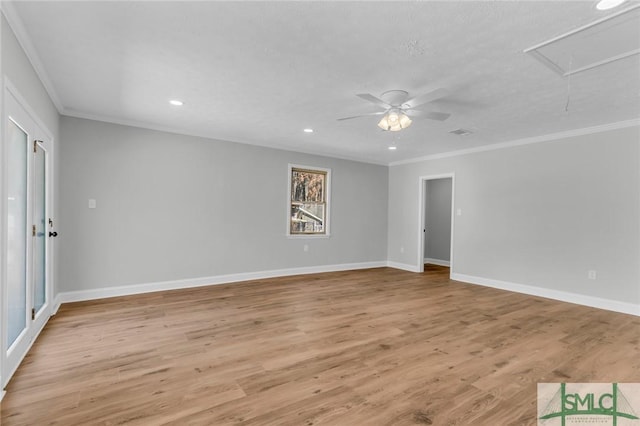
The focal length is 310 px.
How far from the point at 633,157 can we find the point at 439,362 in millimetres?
3917

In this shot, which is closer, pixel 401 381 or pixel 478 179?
pixel 401 381

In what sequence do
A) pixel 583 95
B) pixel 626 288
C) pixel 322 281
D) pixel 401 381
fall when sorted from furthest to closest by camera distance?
pixel 322 281
pixel 626 288
pixel 583 95
pixel 401 381

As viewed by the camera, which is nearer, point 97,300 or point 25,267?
point 25,267

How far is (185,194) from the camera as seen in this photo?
496 cm

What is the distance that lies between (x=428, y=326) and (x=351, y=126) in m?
2.82

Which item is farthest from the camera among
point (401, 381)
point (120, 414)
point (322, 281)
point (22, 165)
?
point (322, 281)

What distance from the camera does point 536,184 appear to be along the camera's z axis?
4.93 metres

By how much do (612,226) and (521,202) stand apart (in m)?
1.17

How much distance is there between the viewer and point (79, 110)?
402cm

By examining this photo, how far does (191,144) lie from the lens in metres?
5.02

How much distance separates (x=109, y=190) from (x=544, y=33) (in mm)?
5141

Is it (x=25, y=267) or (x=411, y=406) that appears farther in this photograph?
(x=25, y=267)

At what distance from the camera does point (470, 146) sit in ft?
18.4

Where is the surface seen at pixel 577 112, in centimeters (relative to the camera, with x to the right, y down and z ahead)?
(312, -122, 376)

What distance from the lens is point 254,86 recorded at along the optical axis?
10.3ft

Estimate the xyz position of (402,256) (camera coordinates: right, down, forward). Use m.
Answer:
(1.91, 1.00, 7.16)

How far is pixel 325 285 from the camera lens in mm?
5340

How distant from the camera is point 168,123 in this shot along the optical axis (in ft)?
14.9

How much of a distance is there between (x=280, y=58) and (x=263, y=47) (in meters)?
0.20

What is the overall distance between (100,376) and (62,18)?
252 centimetres

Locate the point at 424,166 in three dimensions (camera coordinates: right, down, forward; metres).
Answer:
(2.25, -1.00, 6.68)

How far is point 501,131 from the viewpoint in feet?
15.1
